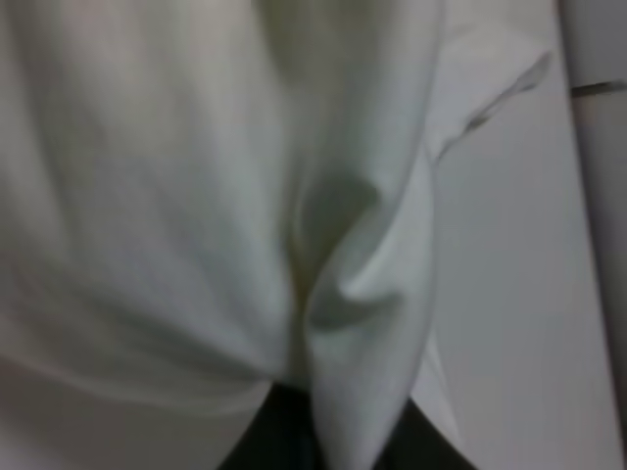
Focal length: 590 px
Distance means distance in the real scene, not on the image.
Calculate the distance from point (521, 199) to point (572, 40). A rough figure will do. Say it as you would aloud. thirteen centimetres
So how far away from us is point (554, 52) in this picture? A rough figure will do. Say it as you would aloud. forty-two centimetres
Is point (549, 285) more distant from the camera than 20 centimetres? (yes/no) yes
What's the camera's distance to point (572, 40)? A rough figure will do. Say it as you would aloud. forty-four centimetres
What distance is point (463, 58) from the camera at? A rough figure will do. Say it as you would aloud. thirty-seven centimetres
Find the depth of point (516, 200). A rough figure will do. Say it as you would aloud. forty-one centimetres
